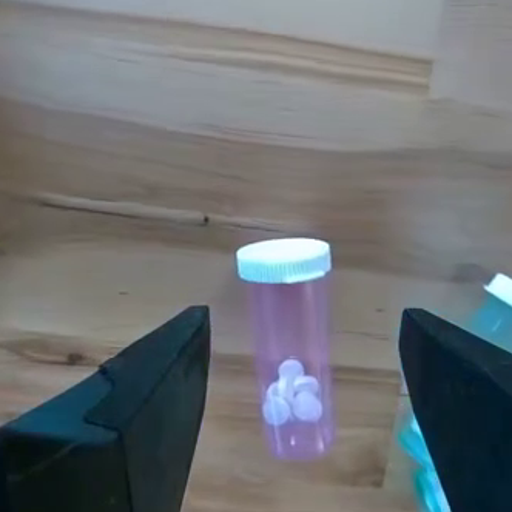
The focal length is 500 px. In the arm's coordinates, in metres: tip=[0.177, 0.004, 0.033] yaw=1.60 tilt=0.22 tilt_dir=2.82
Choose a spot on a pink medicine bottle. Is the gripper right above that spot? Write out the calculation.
Pink medicine bottle: pixel (284, 264)
Where the gripper would land: (291, 286)
Offset right in the picture ≈ -0.003 m
Offset up in the picture ≈ 0.008 m
Picture right, in the arm's axes = (cos(yaw), sin(yaw)) = (cos(1.60), sin(1.60)) = (-0.029, 1.000)
Picture up, in the arm's axes = (-sin(yaw), cos(yaw)) = (-1.000, -0.029)
Move = offset right × picture right + offset up × picture up = -0.003 × (-0.029, 1.000) + 0.008 × (-1.000, -0.029) = (-0.008, -0.003) m
Goal = tip + move = (0.177, 0.004) + (-0.008, -0.003) = (0.169, 0.001) m
Distance to move = √((-0.008)² + (-0.003)²) = 0.009 m
Lined up (within 0.02 m)? 0.009 < 0.02, so yes
